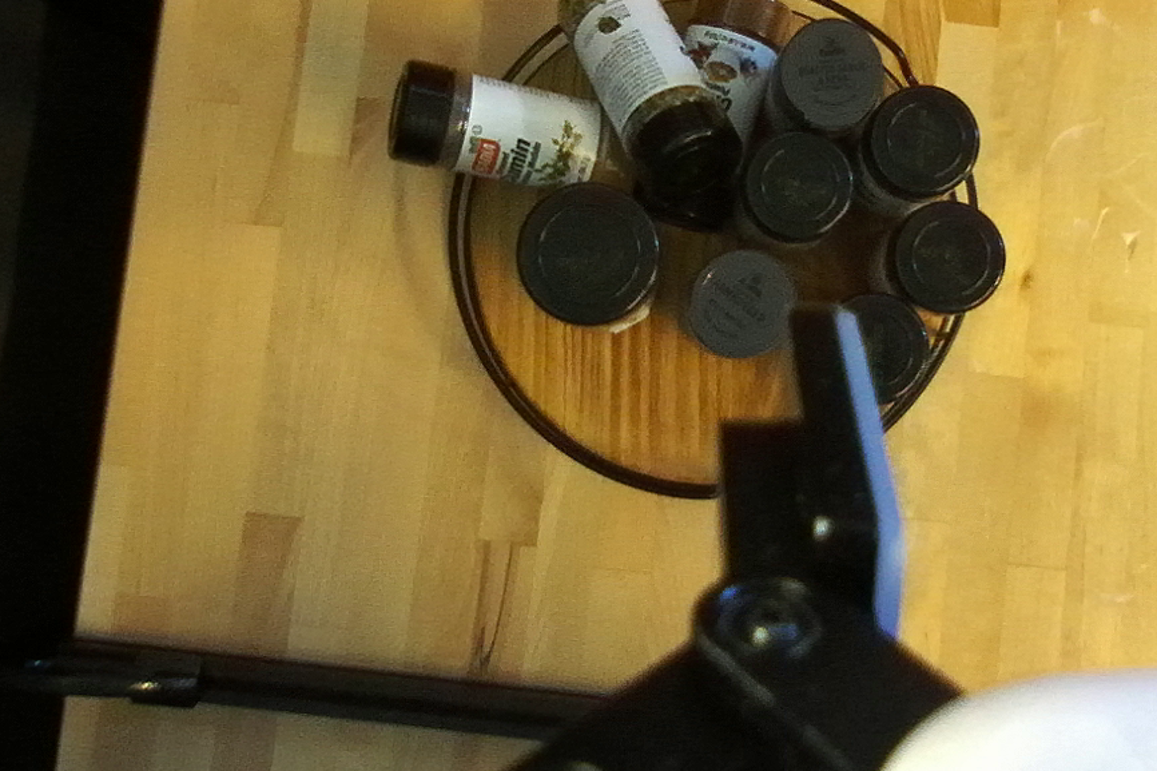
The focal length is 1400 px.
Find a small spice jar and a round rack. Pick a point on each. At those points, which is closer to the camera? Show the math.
Small spice jar: at (937, 271), depth ≈ 54.6 cm
Round rack: at (616, 392), depth ≈ 66.3 cm
Depths: 54.6 < 66.3
Closer: small spice jar
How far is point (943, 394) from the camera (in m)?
0.676
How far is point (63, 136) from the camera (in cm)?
88.9
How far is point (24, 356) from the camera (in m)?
0.876
